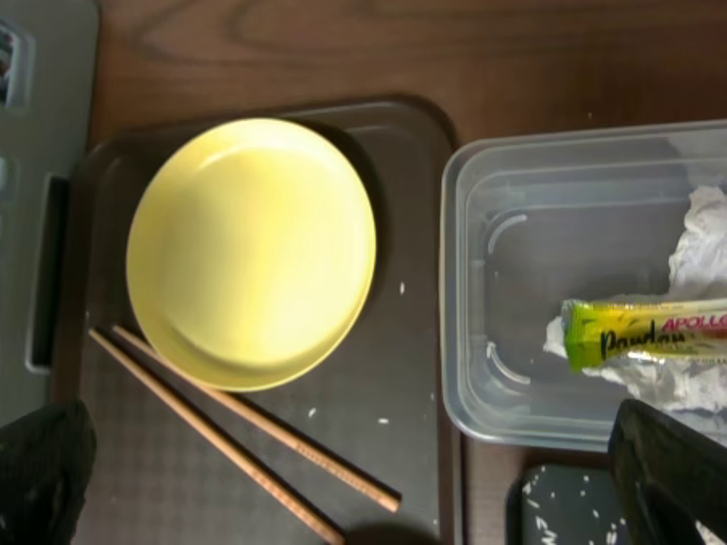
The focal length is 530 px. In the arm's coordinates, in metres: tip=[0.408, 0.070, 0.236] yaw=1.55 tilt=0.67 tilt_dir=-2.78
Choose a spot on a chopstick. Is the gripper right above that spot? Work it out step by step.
Chopstick: pixel (297, 510)
Where the gripper would land: (455, 382)
Gap right in the image ≈ -0.104 m
Gap up in the image ≈ -0.083 m
Image right, in the arm's axes = (cos(yaw), sin(yaw)) = (cos(1.55), sin(1.55)) = (0.021, 1.000)
Image up, in the arm's axes = (-sin(yaw), cos(yaw)) = (-1.000, 0.021)
Move = gap right × image right + gap up × image up = -0.104 × (0.021, 1.000) + (-0.083) × (-1.000, 0.021) = (0.081, -0.106) m
Goal = tip + move = (0.408, 0.070) + (0.081, -0.106) = (0.489, -0.036) m
Length of the move = √(0.081² + (-0.106)²) = 0.133 m
Lined up (within 0.02 m)? 0.133 ≥ 0.02, so no
